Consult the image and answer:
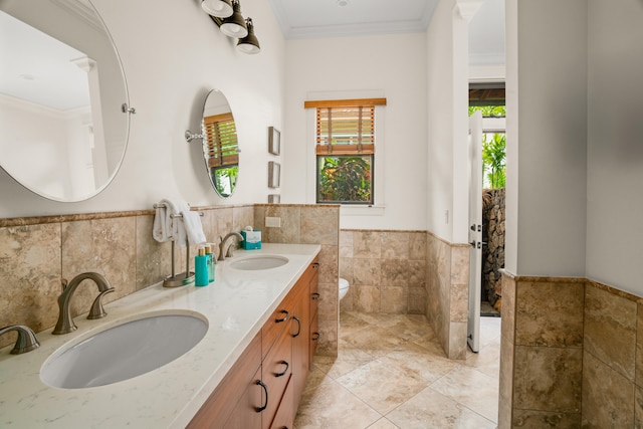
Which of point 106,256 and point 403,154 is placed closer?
point 106,256

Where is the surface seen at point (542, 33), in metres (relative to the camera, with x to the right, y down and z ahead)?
(0.91, -0.75, 1.24)

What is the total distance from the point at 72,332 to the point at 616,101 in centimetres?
189

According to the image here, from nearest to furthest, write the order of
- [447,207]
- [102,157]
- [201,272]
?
[102,157], [201,272], [447,207]

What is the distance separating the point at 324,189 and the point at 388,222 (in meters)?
0.81

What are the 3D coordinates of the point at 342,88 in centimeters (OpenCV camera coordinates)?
(22, -137, 326)

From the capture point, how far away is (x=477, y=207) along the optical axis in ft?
7.50

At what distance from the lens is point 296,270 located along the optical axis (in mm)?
1475

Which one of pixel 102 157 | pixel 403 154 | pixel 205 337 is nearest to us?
pixel 205 337

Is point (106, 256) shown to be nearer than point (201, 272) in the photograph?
Yes

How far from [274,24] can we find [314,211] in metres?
1.98

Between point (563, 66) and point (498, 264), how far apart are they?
2.68 meters

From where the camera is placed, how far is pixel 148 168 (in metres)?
1.28

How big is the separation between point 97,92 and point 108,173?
0.27 meters

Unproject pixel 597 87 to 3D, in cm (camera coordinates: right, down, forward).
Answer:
(107, -49, 116)

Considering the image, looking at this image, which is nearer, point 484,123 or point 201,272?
point 201,272

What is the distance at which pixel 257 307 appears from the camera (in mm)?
967

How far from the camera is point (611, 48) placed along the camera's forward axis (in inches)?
42.8

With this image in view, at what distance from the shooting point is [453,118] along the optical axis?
89.0 inches

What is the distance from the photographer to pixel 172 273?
126cm

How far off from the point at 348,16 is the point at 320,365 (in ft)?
10.5

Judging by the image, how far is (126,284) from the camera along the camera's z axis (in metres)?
1.11

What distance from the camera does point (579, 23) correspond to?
47.6 inches
